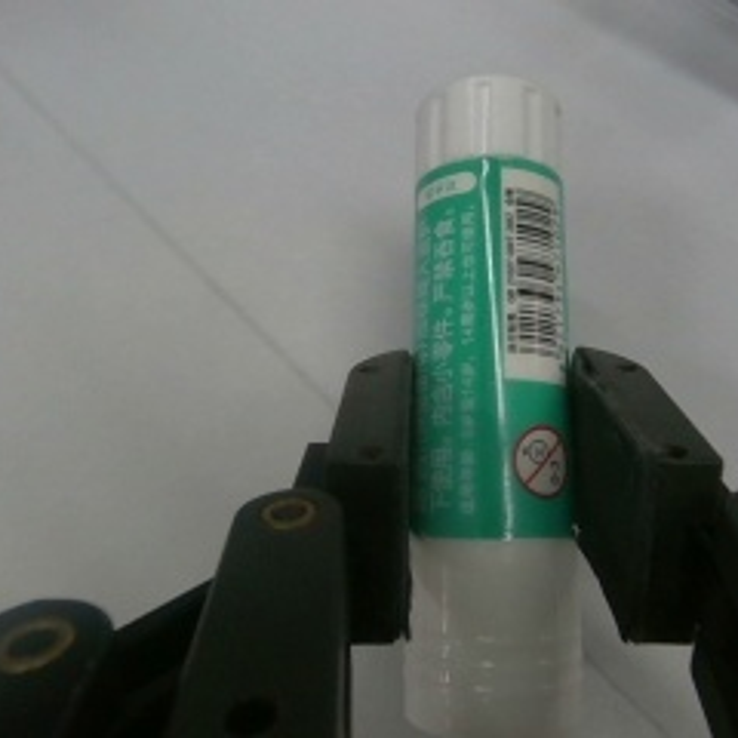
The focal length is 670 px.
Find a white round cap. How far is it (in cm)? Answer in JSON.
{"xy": [490, 115], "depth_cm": 9.0}
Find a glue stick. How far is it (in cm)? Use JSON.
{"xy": [493, 653], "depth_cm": 7.8}
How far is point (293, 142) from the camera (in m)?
0.172
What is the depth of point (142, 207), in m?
0.172
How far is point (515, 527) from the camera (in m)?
0.079
